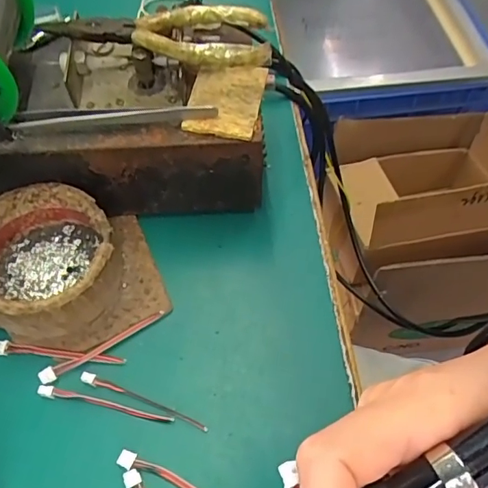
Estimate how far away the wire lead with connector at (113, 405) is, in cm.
27.4
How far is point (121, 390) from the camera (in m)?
0.274
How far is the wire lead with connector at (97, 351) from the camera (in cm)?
29.1
